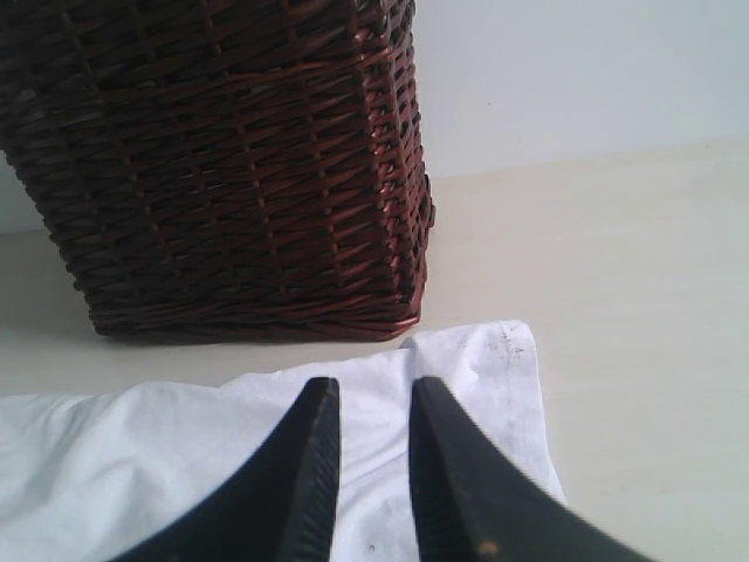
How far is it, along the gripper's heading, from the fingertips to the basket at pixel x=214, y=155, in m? Estimated 0.270 m.
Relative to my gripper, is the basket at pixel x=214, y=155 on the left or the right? The basket at pixel x=214, y=155? left.
